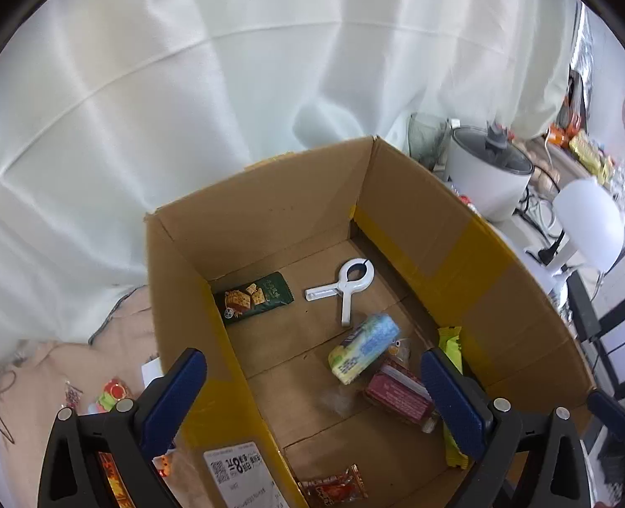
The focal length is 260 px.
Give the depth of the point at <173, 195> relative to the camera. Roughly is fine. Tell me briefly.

Depth: 11in.

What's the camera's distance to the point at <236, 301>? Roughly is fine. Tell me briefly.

It's 12in away.

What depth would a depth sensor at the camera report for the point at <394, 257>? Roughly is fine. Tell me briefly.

Roughly 11in from the viewpoint.

